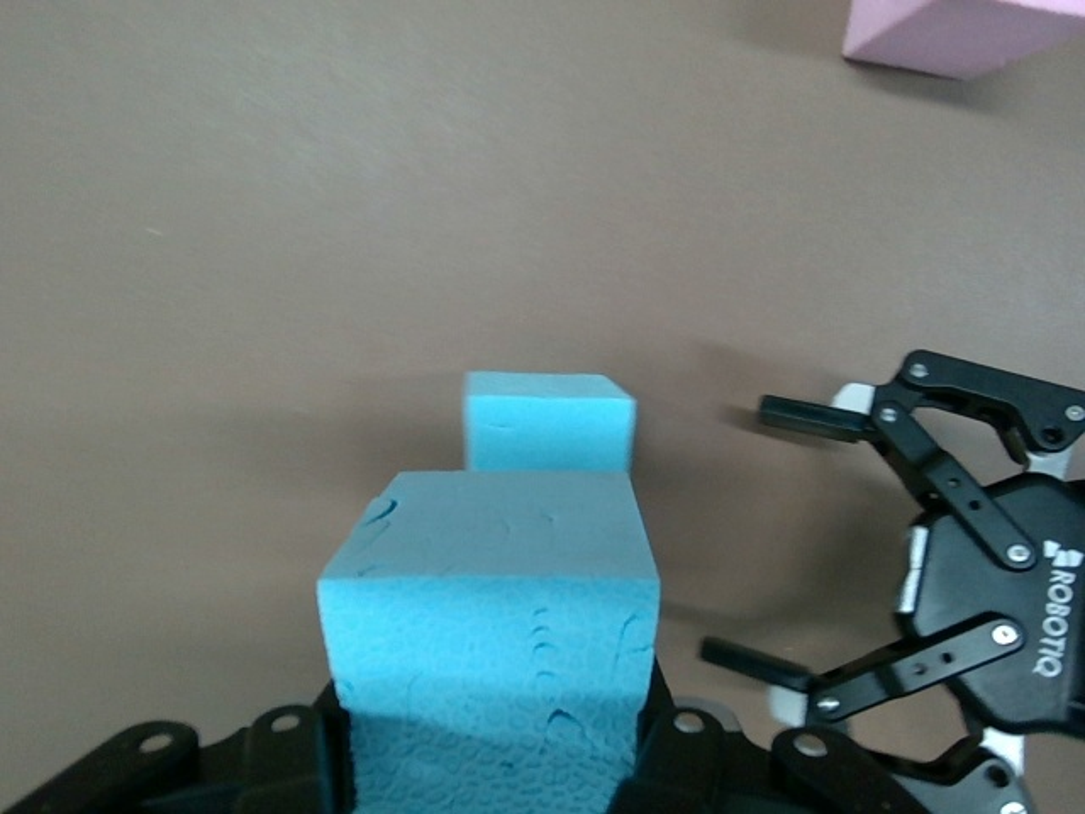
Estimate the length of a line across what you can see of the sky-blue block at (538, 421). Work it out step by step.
Actual size ≈ 4.9 cm
Endpoints: (463, 421), (634, 421)
Apparent size = 634 − 463 = 171 px
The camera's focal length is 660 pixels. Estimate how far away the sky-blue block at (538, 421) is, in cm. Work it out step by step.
Distance from the camera = focal length × actual size ÷ apparent size = 660 × 4.9 ÷ 171 = 18.9 cm
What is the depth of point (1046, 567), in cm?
20.6
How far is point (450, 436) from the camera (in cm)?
28.2
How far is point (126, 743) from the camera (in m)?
0.104
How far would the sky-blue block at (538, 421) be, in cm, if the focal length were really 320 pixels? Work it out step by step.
Distance from the camera = focal length × actual size ÷ apparent size = 320 × 4.9 ÷ 171 = 9.2 cm
